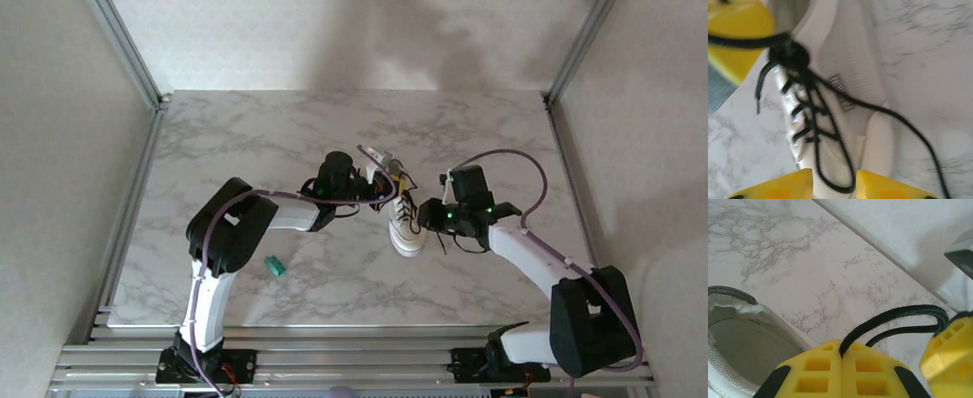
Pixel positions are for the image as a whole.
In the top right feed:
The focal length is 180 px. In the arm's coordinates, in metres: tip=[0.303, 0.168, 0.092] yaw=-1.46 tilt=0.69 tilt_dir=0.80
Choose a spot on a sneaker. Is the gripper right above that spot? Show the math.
Sneaker: pixel (847, 67)
Where the gripper would land: (856, 166)
Offset right in the image: about -0.007 m
Offset up in the image: about 0.070 m
Image right, in the arm's axes = (cos(yaw), sin(yaw)) = (cos(-1.46), sin(-1.46)) = (0.111, -0.994)
Image up, in the arm's axes = (-sin(yaw), cos(yaw)) = (0.994, 0.111)
Move = offset right * image right + offset up * image up = -0.007 * (0.111, -0.994) + 0.070 * (0.994, 0.111) = (0.069, 0.015) m
Goal = tip + move = (0.303, 0.168) + (0.069, 0.015) = (0.372, 0.183) m
Length of the move = sqrt(0.069^2 + 0.015^2) = 0.071 m
Lined up (within 0.02 m)? 0.071 >= 0.02, so no
